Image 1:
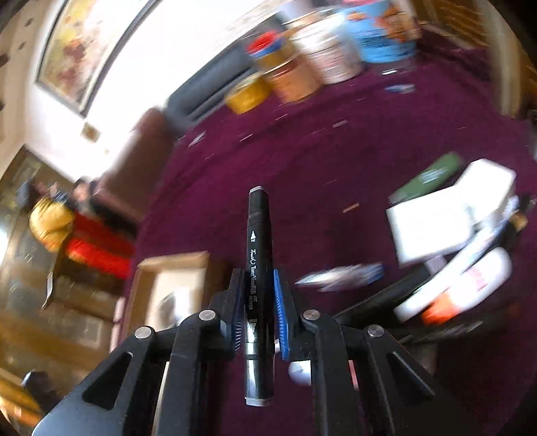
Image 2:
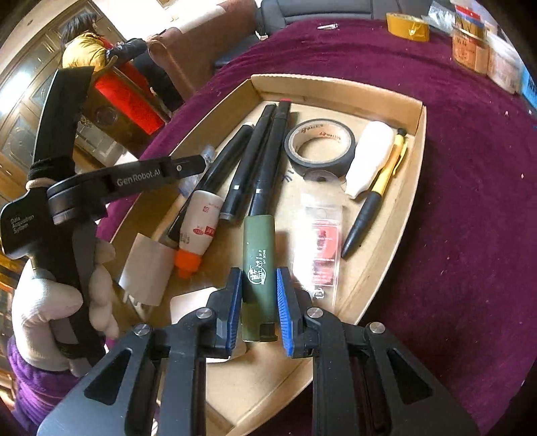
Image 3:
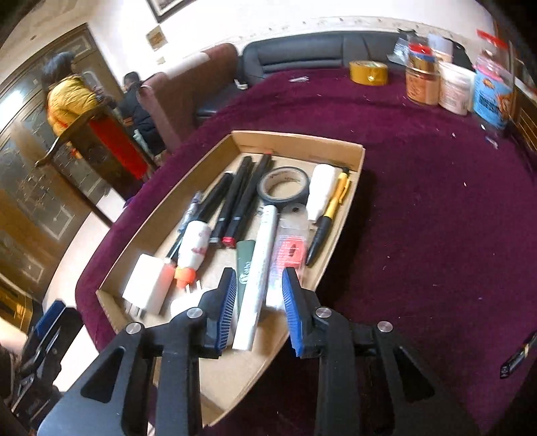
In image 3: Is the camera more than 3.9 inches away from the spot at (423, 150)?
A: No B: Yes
B: Yes
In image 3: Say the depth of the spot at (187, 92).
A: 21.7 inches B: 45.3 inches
B: 45.3 inches
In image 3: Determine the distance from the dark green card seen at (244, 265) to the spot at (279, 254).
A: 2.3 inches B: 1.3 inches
B: 1.3 inches
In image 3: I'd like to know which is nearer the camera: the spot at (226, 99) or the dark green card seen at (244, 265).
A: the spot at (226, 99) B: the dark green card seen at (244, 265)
B: the dark green card seen at (244, 265)
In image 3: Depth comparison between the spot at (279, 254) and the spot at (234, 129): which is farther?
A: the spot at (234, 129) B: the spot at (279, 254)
A: the spot at (234, 129)
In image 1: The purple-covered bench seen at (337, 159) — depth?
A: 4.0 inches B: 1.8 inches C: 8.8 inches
C: 8.8 inches
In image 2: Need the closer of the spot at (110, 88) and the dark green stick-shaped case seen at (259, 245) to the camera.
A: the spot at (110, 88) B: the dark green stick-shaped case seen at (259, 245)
B: the dark green stick-shaped case seen at (259, 245)
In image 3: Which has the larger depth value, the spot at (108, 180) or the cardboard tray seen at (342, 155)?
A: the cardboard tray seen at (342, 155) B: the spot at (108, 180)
B: the spot at (108, 180)
